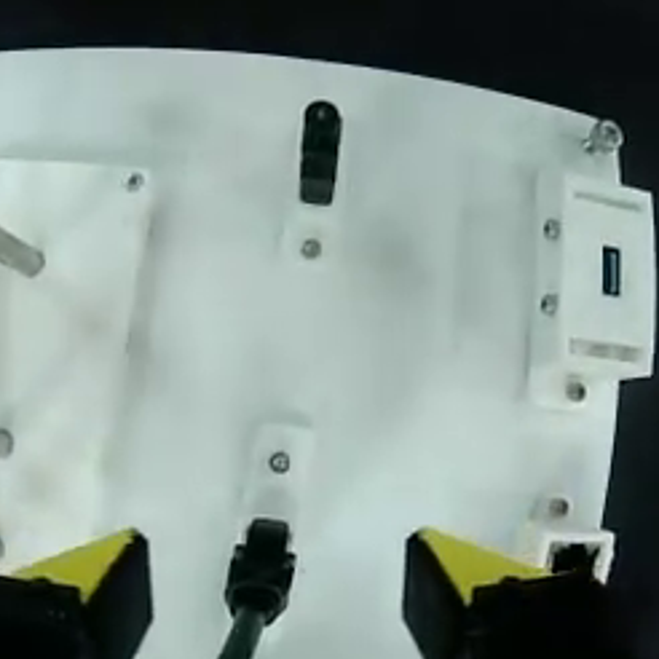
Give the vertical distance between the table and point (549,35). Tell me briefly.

Its height is 0.0cm.

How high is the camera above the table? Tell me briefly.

The camera is at 14.9cm.

